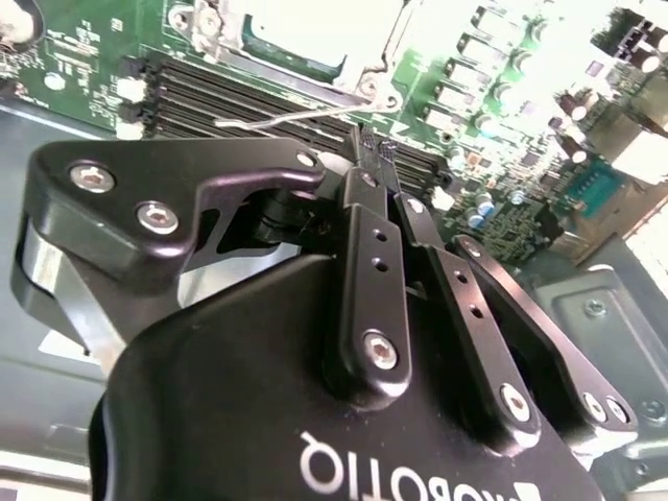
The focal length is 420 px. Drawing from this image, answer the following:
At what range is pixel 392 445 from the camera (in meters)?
0.065

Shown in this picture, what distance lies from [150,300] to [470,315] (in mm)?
66

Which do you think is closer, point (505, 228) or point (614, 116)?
point (614, 116)

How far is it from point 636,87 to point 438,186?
9.1 centimetres

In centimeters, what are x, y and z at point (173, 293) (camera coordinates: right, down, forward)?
(-3.0, 0.9, 7.9)

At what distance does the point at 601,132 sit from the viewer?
0.181 m

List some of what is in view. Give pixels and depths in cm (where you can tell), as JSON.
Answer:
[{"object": "cpu", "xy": [304, 31], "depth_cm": 16.1}, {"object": "thin wire locking lever", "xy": [282, 117]}]

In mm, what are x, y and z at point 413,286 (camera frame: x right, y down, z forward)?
(22, 10, 111)

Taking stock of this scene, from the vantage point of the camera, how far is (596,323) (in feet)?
0.544

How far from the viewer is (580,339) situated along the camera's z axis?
164 mm

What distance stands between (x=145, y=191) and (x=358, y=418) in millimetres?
57

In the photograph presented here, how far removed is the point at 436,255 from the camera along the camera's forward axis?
10.9 centimetres

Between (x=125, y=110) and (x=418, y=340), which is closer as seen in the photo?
(x=418, y=340)

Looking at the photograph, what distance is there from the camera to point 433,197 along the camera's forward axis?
199mm

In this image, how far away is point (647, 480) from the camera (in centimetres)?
12.5

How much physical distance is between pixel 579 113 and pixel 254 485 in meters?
0.188

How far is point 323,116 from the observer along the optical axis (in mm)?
190

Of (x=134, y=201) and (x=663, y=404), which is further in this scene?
(x=663, y=404)
